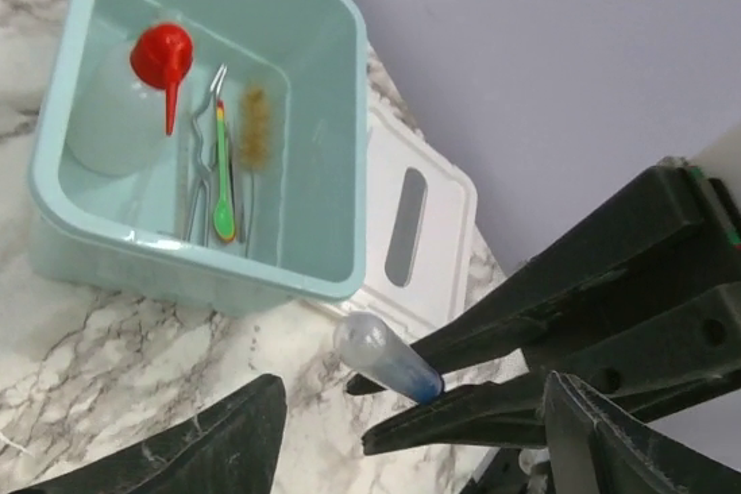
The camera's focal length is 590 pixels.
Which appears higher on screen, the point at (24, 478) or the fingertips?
the fingertips
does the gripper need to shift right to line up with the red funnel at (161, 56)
nope
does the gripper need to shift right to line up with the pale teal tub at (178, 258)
nope
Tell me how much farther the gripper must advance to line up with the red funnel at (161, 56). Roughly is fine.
28 centimetres
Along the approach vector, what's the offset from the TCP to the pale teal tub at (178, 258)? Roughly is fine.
16 centimetres
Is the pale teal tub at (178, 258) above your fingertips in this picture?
yep
